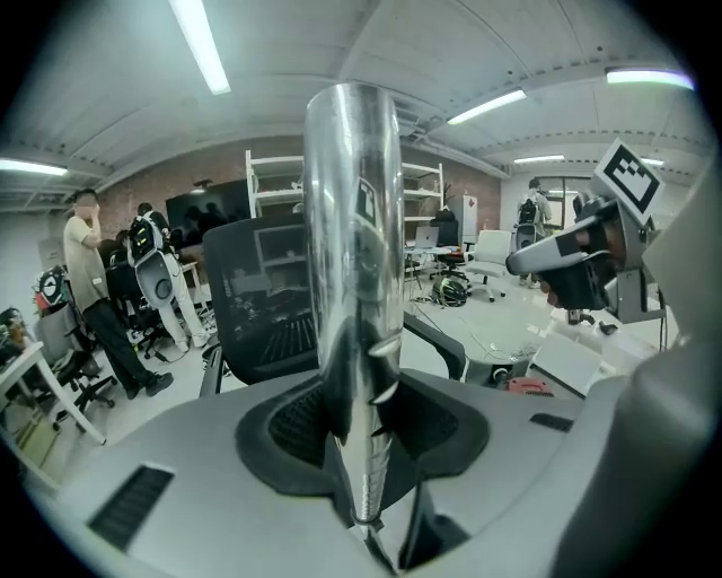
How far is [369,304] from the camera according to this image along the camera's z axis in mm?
63

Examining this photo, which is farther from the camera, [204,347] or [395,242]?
[204,347]

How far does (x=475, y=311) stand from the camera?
1871mm

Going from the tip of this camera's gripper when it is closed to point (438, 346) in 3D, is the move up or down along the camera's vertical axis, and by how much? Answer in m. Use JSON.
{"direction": "down", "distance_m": 0.100}

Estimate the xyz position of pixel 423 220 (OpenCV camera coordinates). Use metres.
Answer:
(1.201, -1.259, 3.048)

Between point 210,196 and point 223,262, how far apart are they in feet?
7.567

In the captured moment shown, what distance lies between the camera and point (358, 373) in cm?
6.6

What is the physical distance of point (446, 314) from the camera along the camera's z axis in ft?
6.081

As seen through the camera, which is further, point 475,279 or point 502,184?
point 502,184

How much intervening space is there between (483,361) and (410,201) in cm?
345.8

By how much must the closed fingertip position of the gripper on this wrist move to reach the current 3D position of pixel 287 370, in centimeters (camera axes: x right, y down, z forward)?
(-25.1, 22.6, 39.9)

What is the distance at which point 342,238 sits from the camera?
0.061 metres

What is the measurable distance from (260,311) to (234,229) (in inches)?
10.35

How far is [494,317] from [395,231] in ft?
7.468

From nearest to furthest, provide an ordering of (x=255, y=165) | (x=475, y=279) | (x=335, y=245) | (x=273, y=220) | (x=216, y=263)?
(x=335, y=245) → (x=216, y=263) → (x=273, y=220) → (x=255, y=165) → (x=475, y=279)

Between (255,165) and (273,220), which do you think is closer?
(273,220)

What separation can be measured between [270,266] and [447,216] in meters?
3.205

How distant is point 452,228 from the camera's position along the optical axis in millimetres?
2803

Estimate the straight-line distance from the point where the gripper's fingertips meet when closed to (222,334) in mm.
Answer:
476

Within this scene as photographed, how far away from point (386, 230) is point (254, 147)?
11.055ft

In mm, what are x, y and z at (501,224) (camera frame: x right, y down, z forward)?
(4966, -2206, 4854)

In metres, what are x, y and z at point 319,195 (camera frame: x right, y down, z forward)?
(-0.016, -0.035, 0.061)

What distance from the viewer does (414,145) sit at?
282.7 centimetres

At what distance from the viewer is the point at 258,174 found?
204.8cm

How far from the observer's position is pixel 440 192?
9.348ft

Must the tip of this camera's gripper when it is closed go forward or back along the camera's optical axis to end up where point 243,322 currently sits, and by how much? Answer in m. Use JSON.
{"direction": "forward", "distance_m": 0.313}

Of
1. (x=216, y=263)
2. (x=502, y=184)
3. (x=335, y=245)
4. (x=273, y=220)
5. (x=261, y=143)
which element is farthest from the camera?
(x=502, y=184)
